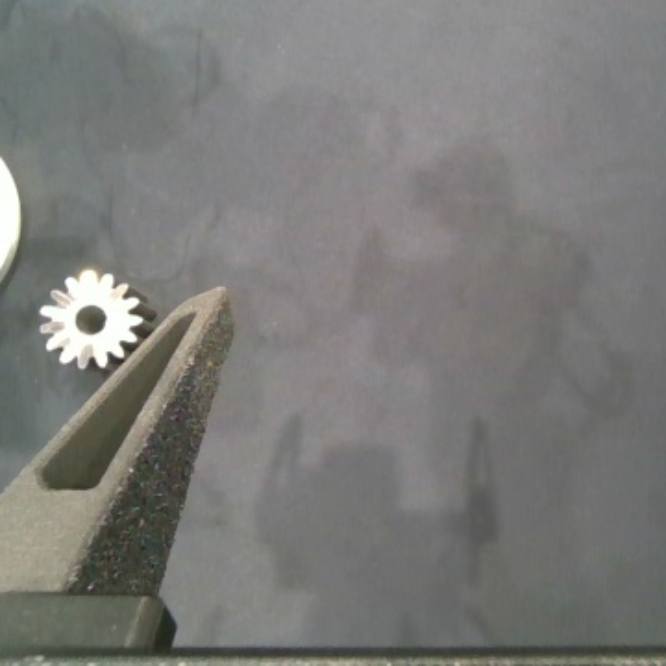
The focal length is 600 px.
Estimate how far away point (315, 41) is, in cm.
37.7
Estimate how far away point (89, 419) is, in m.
0.088
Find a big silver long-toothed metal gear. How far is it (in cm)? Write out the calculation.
Position in the image: (100, 315)
Edge pixels: (61, 352), (127, 285)
Span in the image = √((127 − 61)² + (352 − 285)²) = 94 px
Physical span ≈ 4.7 cm
Depth = focal length × physical span ÷ span in the image = 600 × 4.7 ÷ 94 = 30.0 cm
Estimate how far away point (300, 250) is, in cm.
35.6
